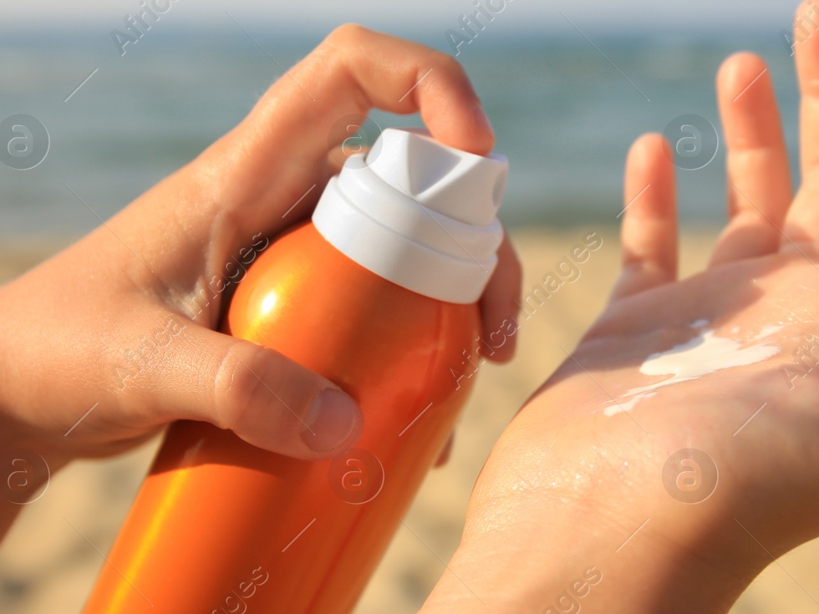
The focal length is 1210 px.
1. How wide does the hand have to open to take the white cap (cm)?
3.7
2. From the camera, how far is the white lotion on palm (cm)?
28.5
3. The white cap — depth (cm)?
24.5
